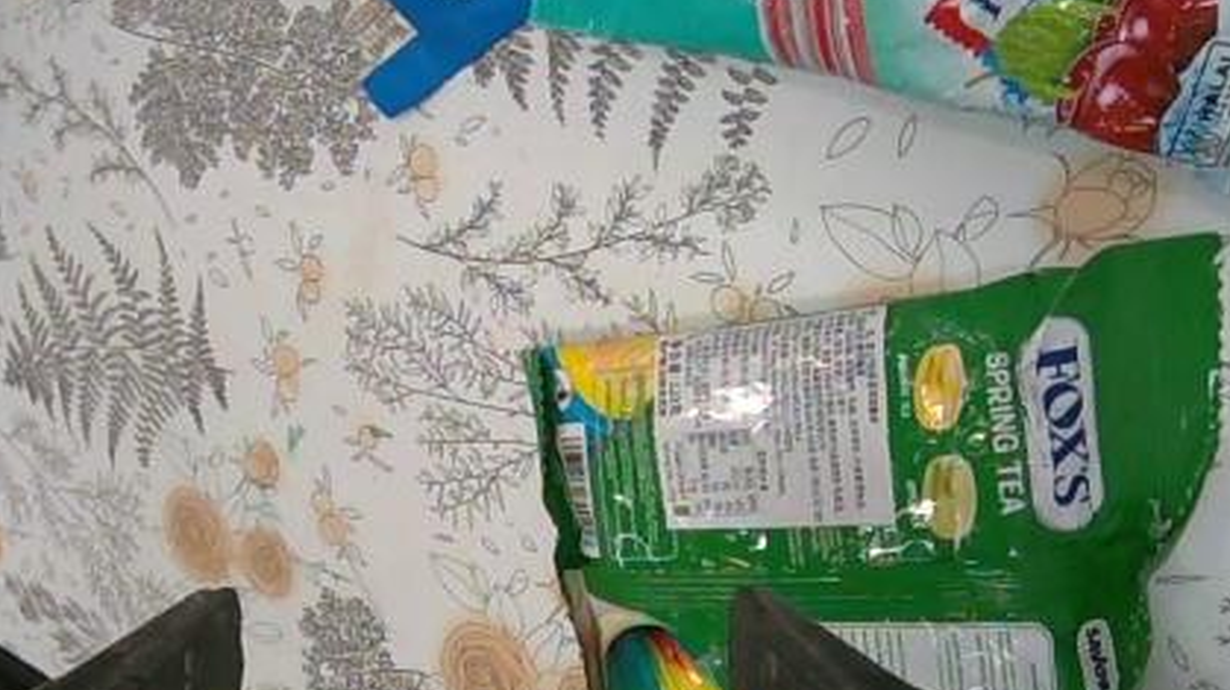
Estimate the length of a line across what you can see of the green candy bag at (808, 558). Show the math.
Physical size ≈ 15.1 cm
Endpoints: (565, 592), (1193, 506)
Size in the image = √((1193 - 565)² + (592 - 506)²) = 634 px
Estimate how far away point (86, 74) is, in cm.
42.7
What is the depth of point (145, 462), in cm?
46.8
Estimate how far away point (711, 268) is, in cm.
29.2
